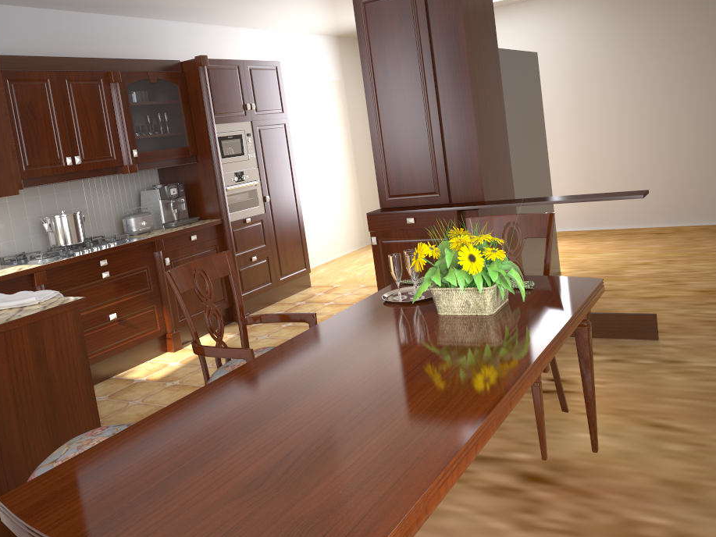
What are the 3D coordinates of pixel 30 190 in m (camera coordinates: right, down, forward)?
(-2.17, -0.52, 4.56)

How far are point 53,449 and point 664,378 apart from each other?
8.69ft

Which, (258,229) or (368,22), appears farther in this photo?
(258,229)

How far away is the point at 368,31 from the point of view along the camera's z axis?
431 centimetres

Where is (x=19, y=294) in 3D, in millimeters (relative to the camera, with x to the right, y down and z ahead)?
(-1412, 107, 2912)

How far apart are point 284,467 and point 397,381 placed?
15.8 inches

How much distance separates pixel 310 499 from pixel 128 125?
13.4 ft

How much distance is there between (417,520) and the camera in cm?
106

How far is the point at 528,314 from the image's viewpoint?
1913 millimetres

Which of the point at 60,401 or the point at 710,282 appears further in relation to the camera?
the point at 710,282

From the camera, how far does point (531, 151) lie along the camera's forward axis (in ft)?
16.5

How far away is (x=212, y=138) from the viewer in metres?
5.10

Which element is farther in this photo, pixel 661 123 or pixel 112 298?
pixel 661 123

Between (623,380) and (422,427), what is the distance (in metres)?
2.31

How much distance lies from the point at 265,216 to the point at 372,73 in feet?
5.91

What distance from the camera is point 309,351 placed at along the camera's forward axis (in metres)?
1.86

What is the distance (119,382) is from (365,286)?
2.34m

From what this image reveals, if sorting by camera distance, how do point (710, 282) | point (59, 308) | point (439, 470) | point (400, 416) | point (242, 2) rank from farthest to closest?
point (242, 2), point (710, 282), point (59, 308), point (400, 416), point (439, 470)

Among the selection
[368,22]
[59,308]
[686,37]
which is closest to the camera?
[59,308]

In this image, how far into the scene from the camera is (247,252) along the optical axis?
18.1ft

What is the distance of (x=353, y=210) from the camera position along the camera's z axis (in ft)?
26.2

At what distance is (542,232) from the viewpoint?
2473 millimetres

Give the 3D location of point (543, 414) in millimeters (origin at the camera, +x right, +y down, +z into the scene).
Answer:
(590, 464, 2243)
